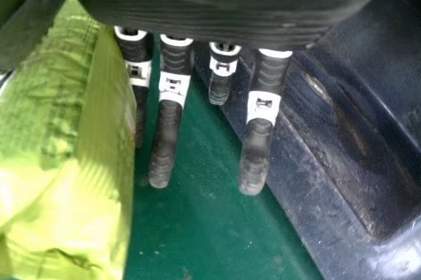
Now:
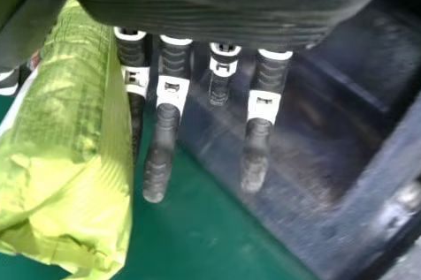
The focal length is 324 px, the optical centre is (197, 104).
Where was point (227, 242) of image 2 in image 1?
[264, 250]
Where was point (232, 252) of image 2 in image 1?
[266, 261]
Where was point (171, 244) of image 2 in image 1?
[212, 238]
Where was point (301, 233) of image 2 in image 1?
[337, 259]
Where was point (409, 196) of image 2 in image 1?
out of view
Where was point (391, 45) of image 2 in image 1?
out of view
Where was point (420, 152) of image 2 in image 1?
out of view
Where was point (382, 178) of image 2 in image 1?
out of view
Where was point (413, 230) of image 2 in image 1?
out of view
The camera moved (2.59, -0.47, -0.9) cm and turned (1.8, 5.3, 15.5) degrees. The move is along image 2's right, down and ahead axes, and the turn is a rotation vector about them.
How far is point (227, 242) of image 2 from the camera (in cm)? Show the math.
Same point in image 1: (264, 250)
Lens distortion: too large to triangulate
Depth by eye ~ 17.9 cm
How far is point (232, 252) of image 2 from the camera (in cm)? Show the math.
Same point in image 1: (266, 261)
Lens distortion: too large to triangulate
Depth by eye ~ 17.4 cm
